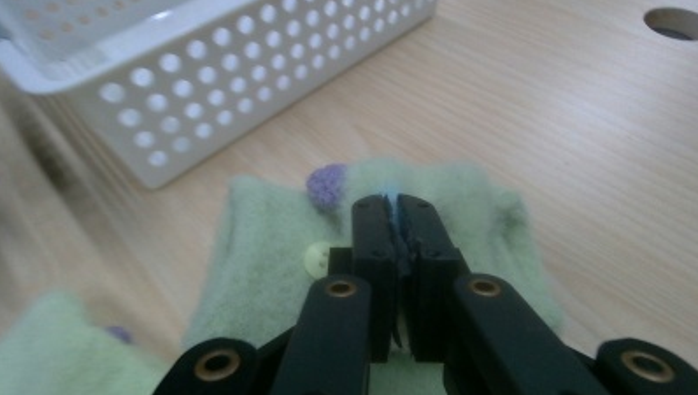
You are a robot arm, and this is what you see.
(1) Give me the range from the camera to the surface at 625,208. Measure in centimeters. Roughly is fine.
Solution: ~20cm
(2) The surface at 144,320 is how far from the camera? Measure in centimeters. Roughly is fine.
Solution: ~18cm
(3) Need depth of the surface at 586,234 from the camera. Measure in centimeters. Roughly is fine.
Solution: ~19cm
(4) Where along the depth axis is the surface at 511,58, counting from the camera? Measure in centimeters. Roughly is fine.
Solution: ~28cm
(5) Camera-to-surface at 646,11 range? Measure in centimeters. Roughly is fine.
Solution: ~31cm
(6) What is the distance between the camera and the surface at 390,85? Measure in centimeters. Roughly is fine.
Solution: ~27cm
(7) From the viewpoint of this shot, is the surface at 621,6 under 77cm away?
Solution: yes
